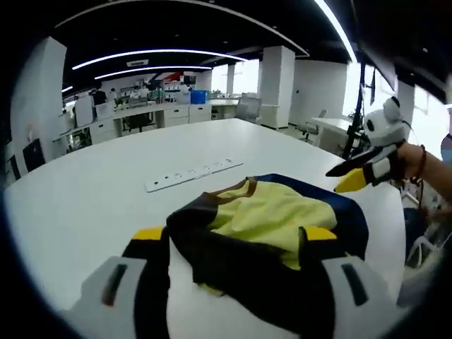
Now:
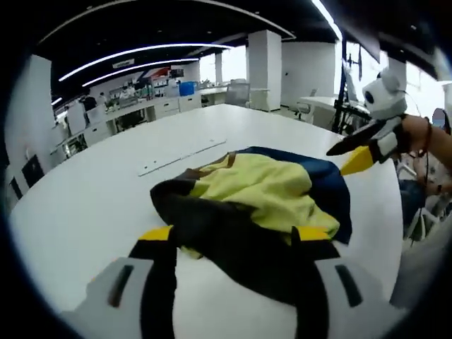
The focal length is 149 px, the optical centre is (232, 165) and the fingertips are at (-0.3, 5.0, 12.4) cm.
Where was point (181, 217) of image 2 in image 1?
[204, 254]
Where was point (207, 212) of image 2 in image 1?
[236, 252]
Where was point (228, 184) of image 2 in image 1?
[255, 219]
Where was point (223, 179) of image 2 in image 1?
[248, 211]
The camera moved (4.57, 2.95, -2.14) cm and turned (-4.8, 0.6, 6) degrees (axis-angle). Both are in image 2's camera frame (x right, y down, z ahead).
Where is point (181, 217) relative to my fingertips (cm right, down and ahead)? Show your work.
In image 1: (204, 254)
Lens distortion: noticeable, but triangulation still works here
Corrected for the turn = (204, 254) rotated by (4.8, -0.6, -6) degrees = (212, 240)
Disparity in x = 212 - 181 = 31 px
Pixels from centre = 212 - 232 = -20 px
Depth = (focal length * move right - pixels from centre * move ahead) / disparity = (149 * 4.57 - (-20) * (-2.14)) / 31 = (680.93 - 42.8) / 31 = 638.13 / 31 = 20.6 cm
Right of the camera: about -7.6 cm
Down from the camera: about 7.7 cm
Offset = (right, down, depth) - fingertips = (-7.6, 7.7, 20.6) - (-0.3, 5.0, 12.4) = (-7.3, 2.7, 8.2) cm
If I closed now, would that point be between the fingertips? no
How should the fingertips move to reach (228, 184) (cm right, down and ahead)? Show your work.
In image 1: (255, 219)
Lens distortion: small
Corrected for the turn = (255, 219) rotated by (4.8, -0.6, -6) degrees = (258, 203)
Disparity in x = 258 - 228 = 30 px
Pixels from centre = 258 - 232 = 26 px
Depth = (focal length * move right - pixels from centre * move ahead) / disparity = (149 * 4.57 - 26 * (-2.14)) / 30 = (680.93 - (-55.64)) / 30 = 736.57 / 30 = 24.6 cm
Right of the camera = (x - centre x) * depth / focal length = (228 - 232) * 24.6 / 149 = -0.7 cm
Down from the camera = (y - centre y) * depth / focal length = (184 - 165) * 24.6 / 149 = 3.1 cm
Offset = (right, down, depth) - fingertips = (-0.7, 3.1, 24.6) - (-0.3, 5.0, 12.4) = (-0.4, -1.9, 12.2) cm
If I closed now, would that point be between the fingertips? no
